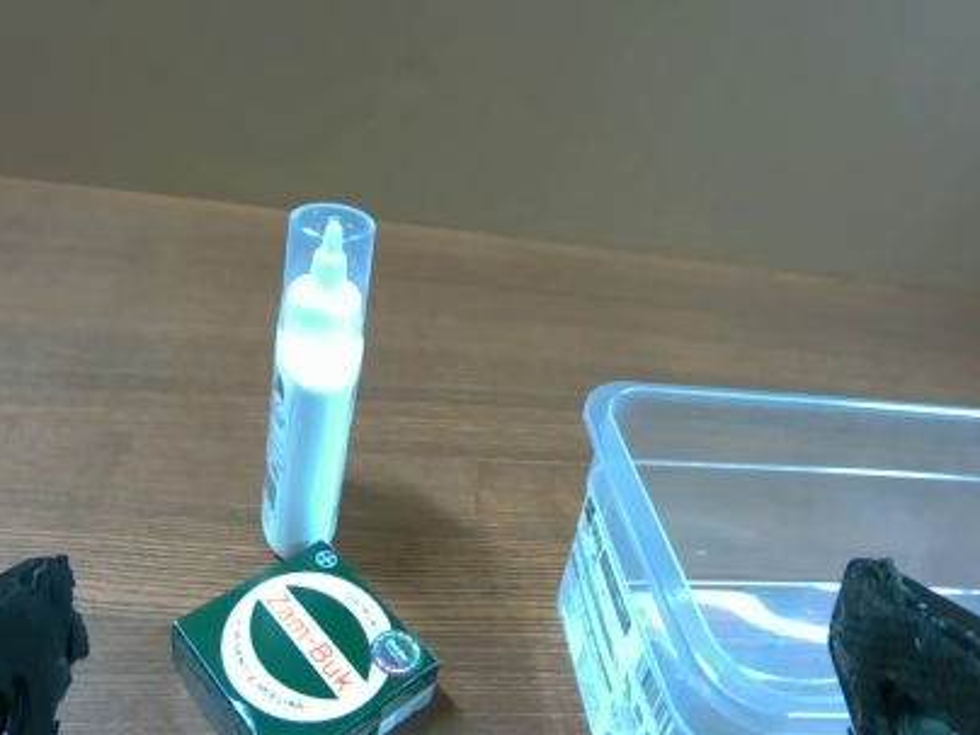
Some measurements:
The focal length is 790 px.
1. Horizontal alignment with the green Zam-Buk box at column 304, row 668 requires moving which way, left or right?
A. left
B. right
A
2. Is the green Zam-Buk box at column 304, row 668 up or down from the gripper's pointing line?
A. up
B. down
B
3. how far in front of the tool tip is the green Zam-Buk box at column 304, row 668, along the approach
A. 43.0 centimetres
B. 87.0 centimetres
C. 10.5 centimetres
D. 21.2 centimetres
C
